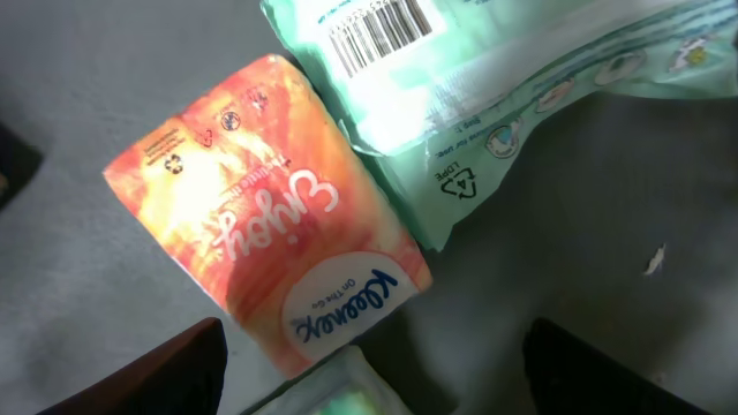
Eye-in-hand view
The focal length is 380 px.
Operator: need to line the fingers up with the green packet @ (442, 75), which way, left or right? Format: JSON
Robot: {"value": "right"}
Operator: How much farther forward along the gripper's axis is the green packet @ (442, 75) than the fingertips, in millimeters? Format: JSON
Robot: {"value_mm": 27}
